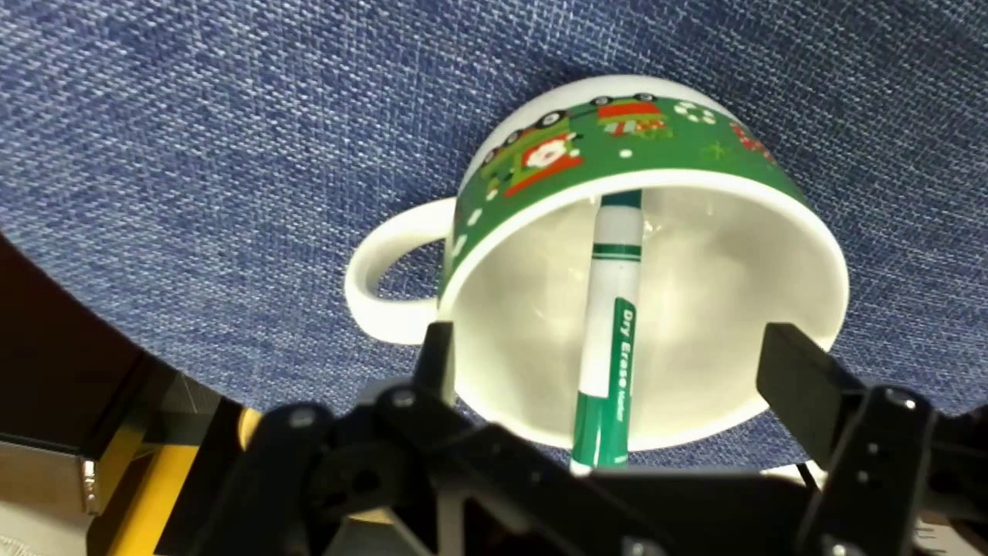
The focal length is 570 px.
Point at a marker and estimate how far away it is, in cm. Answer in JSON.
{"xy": [615, 261], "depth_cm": 19.5}
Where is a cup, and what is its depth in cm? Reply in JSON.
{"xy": [615, 133], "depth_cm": 14.9}
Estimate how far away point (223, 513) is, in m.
0.085
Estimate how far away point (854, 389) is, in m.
0.125
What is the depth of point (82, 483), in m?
0.914
